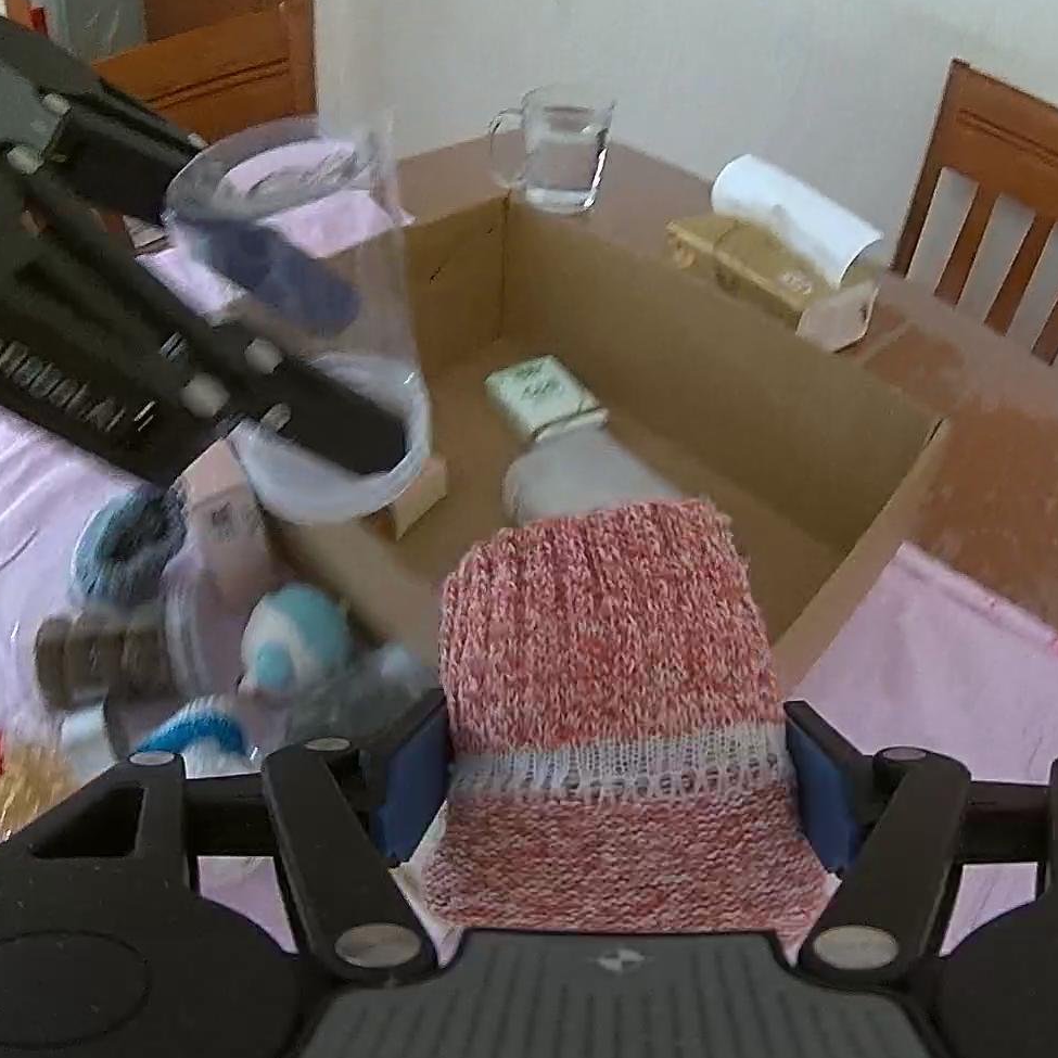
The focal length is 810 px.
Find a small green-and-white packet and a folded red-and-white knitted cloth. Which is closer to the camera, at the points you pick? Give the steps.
Small green-and-white packet: at (539, 390), depth: about 45.2 cm
Folded red-and-white knitted cloth: at (604, 650), depth: about 12.3 cm
Depths: 12.3 < 45.2
Closer: folded red-and-white knitted cloth
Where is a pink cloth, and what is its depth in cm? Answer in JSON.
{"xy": [973, 661], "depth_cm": 38.1}
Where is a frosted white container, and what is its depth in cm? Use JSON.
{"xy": [583, 476], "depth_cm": 38.4}
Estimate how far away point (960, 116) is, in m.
0.924
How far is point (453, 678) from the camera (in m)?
0.124
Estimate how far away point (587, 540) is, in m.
0.137
